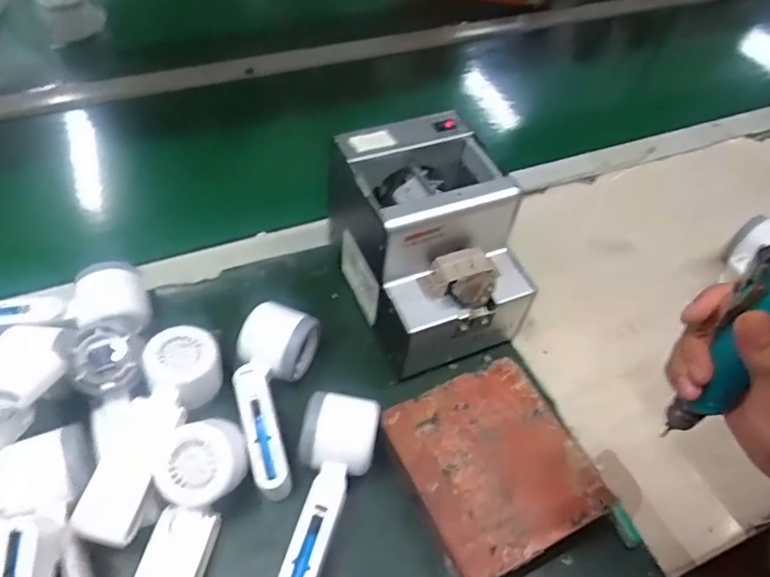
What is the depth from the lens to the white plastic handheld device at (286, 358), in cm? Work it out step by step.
Edges: (298, 310), (263, 495)
True span across the line of sight ≈ 15.7 cm
Span in pixels = √((298 - 263)² + (495 - 310)²) = 188 px
Focal length ≈ 580 px
Depth = focal length · true span / span in pixels = 580 · 15.7 / 188 = 48.4 cm
